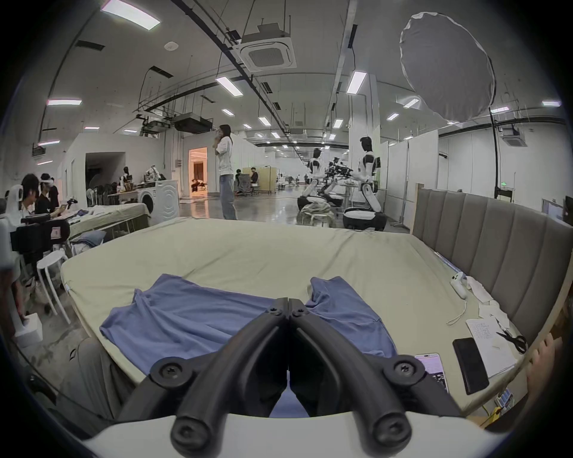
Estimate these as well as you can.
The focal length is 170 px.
In this image, the depth of the spot at (328,193) is roughly 5.25 m.
In this image, the depth of the spot at (255,270) is roughly 0.58 m.
In this image, the depth of the spot at (300,256) is roughly 0.70 m.
In this image, the depth of the spot at (172,133) is roughly 5.55 m.
In this image, the depth of the spot at (210,133) is roughly 6.15 m.
